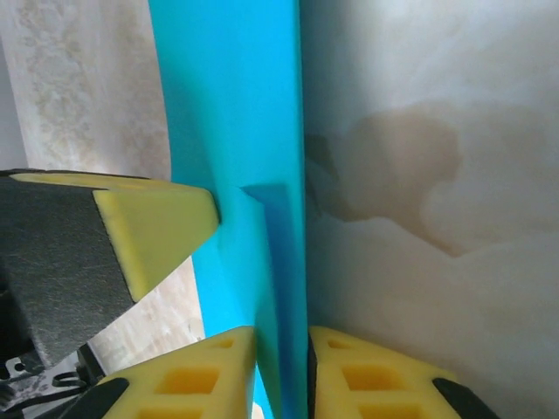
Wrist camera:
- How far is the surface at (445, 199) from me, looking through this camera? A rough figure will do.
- ~7 centimeters
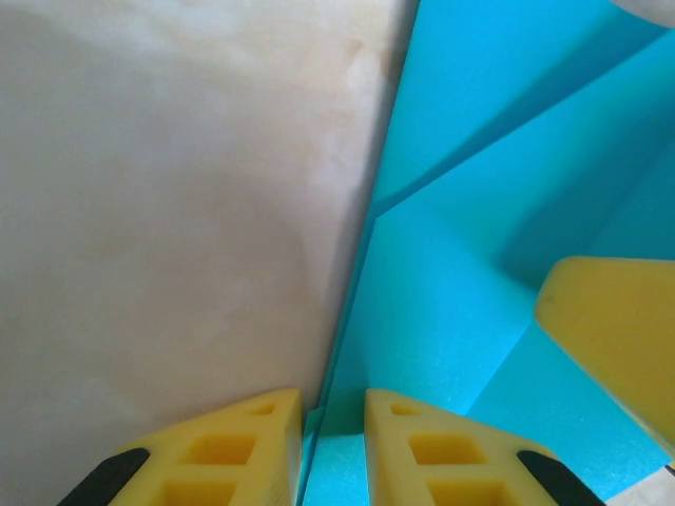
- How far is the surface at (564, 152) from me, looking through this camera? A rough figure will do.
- ~9 centimeters
